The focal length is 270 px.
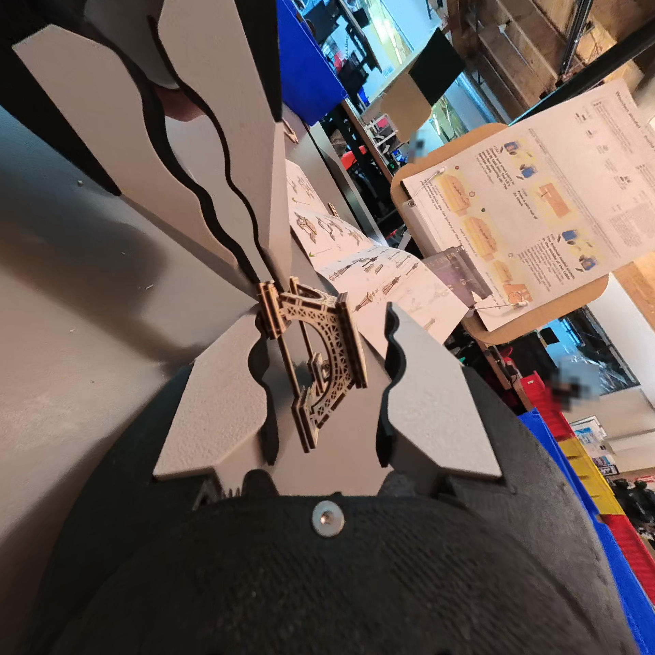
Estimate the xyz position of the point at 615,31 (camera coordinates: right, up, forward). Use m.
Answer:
(3.209, 3.297, 3.061)

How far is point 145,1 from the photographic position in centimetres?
8.6

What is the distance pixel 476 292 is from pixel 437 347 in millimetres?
363

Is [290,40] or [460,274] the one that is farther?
[290,40]

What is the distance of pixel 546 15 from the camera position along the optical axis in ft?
13.505

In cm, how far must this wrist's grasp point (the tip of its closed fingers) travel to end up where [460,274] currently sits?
33.1

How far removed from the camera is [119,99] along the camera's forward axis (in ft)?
0.282

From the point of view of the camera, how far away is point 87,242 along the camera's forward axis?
0.417 ft

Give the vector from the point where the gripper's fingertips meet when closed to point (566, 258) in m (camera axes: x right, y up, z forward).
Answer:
(0.379, 0.096, 0.283)

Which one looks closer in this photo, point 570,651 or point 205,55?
point 570,651

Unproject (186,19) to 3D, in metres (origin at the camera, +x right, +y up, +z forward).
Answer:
(-0.041, 0.091, 0.081)

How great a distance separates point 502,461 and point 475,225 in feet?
1.580

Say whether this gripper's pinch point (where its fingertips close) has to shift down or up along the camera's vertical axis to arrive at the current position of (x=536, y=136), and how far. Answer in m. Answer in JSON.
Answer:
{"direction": "up", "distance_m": 0.307}

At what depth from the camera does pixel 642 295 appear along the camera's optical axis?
4.886 m

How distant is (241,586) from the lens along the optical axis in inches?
1.65

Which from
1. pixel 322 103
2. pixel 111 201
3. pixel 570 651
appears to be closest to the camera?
pixel 570 651

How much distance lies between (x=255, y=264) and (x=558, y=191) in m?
0.519

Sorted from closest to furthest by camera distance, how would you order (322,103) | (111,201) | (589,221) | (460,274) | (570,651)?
(570,651) → (111,201) → (460,274) → (589,221) → (322,103)

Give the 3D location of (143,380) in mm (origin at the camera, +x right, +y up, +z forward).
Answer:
(-79, -23, 118)

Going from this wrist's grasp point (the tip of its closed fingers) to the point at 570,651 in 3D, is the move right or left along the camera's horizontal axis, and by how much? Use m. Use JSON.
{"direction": "right", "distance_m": 0.032}

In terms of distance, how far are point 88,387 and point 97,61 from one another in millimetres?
106

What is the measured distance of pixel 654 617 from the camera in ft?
1.130

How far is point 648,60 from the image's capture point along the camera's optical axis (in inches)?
116.45

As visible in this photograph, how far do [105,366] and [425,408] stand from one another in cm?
12.1

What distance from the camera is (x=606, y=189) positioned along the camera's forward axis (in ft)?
1.475

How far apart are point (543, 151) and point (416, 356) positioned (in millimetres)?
579

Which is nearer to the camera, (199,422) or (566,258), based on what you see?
(199,422)
